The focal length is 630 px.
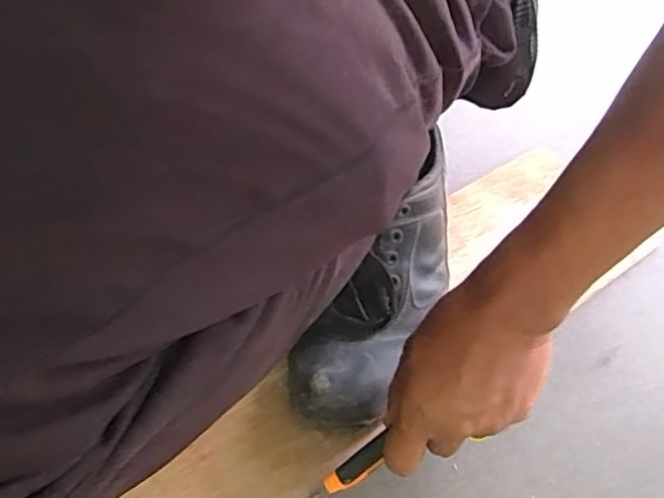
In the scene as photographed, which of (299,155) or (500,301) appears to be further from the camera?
(500,301)

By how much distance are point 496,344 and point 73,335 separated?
0.812ft

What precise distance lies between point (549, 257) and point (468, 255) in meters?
0.247

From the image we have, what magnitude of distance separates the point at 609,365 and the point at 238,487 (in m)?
0.305

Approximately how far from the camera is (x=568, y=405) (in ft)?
1.545

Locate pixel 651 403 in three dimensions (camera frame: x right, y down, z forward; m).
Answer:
(0.259, 0.126, 0.464)

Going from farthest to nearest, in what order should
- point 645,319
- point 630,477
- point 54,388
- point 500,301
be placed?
point 645,319, point 630,477, point 500,301, point 54,388

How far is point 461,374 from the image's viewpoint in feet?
1.158

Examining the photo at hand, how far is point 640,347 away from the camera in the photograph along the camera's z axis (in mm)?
503

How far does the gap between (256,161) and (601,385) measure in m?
0.396

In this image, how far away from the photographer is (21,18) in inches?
7.09

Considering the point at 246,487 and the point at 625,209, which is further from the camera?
the point at 246,487

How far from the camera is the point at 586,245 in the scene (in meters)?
0.321

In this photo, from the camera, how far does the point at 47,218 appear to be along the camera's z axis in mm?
161

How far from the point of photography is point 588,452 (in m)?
0.445

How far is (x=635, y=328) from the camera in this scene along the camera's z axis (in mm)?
519

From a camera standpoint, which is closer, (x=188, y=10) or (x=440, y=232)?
(x=188, y=10)

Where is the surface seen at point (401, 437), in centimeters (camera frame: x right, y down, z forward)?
(4.4, 11.5, 37.8)

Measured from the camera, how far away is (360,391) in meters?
0.435

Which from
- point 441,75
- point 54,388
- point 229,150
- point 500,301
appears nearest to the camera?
point 54,388

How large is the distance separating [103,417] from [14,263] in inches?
1.74

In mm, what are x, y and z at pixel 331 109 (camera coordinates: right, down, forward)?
(2, -49, 228)
